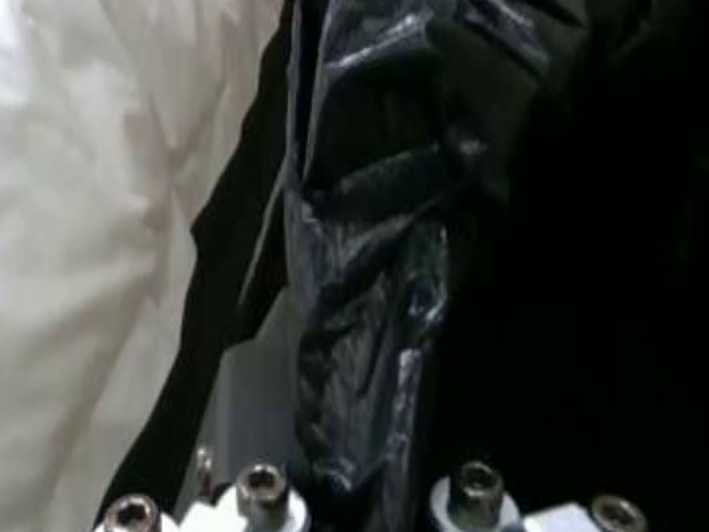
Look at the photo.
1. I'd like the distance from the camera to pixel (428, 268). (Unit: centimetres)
The estimated depth of pixel (428, 268) from the camera is 11.2 centimetres.
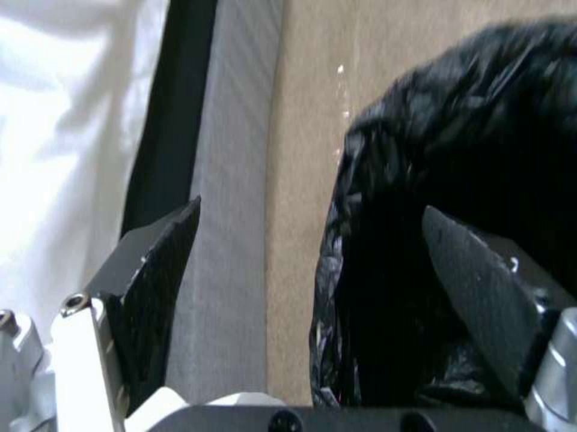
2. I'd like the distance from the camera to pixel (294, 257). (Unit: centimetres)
The estimated depth of pixel (294, 257) from the camera is 52.4 centimetres.
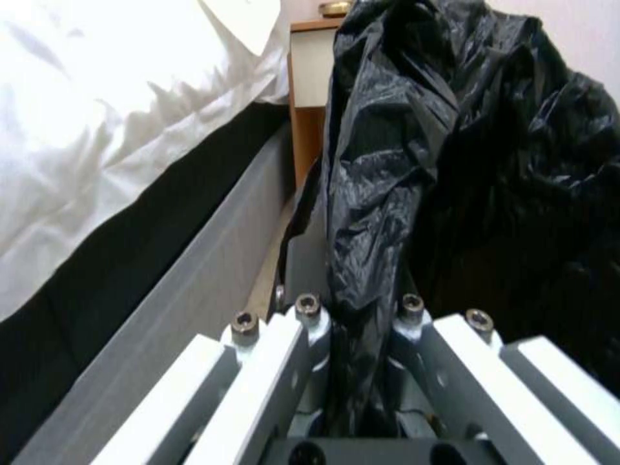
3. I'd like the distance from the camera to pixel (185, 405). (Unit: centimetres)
The estimated depth of pixel (185, 405) from the camera is 6.9 centimetres.
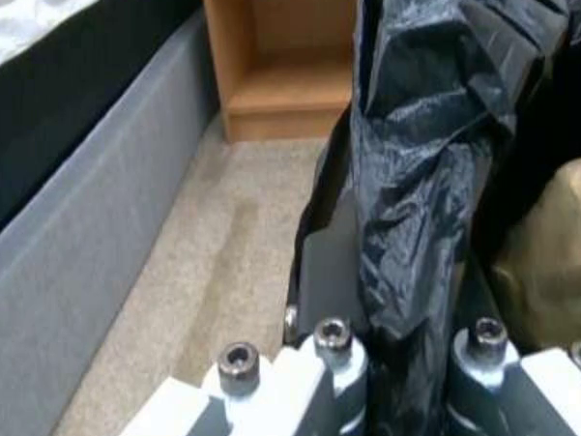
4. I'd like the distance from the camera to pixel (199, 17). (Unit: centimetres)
The estimated depth of pixel (199, 17) from the camera is 112.3 centimetres.
